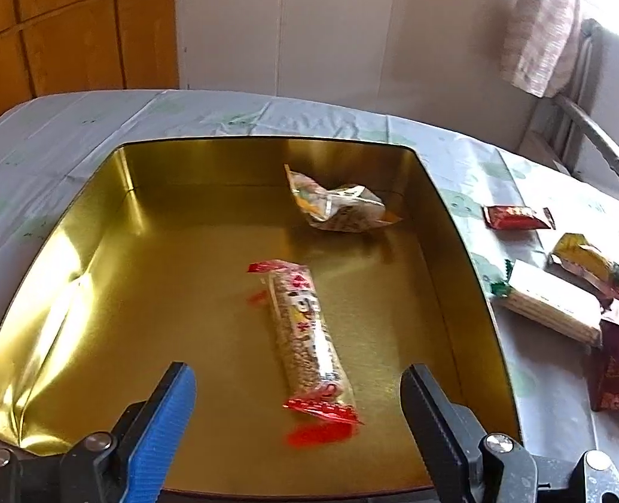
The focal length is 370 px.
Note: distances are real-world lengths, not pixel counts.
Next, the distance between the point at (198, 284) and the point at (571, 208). Around 0.453 m, point to point.
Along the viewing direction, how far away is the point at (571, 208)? About 0.392 m from the camera.
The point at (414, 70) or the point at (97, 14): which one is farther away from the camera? Looks like the point at (414, 70).
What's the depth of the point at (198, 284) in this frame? Estimated at 0.255 m.
